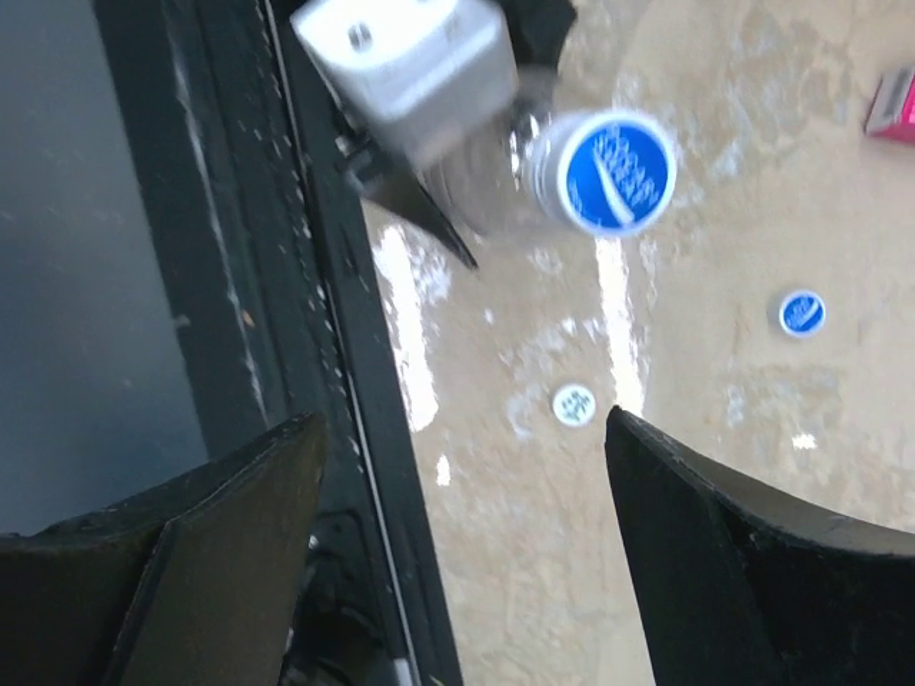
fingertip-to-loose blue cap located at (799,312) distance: 11.8 inches.
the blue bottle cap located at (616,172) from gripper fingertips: 2.9 inches.
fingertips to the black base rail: 11.9 inches.
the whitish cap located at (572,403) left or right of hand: Right.
